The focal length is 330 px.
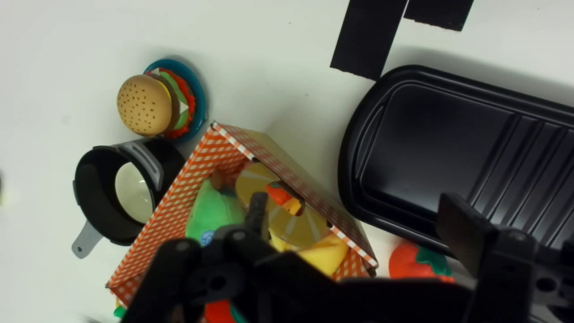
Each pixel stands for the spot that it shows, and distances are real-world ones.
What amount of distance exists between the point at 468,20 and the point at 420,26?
0.038 meters

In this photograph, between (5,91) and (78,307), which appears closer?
(5,91)

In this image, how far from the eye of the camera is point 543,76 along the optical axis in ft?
0.894

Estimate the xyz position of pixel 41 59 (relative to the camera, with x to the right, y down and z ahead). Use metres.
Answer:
(-0.353, -0.148, 0.470)

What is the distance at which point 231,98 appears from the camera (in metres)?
0.376

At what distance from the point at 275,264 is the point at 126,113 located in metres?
0.313

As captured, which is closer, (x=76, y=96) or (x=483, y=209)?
(x=483, y=209)

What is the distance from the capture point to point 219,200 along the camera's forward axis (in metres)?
0.317

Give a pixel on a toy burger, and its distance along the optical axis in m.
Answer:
(145, 106), 0.337 m

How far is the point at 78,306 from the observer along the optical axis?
591 mm

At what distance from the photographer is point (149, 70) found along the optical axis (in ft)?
1.293

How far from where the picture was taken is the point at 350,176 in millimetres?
321

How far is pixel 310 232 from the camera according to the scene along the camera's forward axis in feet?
0.820

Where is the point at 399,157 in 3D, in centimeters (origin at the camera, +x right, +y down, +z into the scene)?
(11.0, -0.5, 32.6)

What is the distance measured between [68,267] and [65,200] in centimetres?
13.0

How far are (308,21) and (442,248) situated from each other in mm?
254

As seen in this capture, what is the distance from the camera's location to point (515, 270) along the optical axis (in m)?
0.091

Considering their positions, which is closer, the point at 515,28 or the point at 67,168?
the point at 515,28
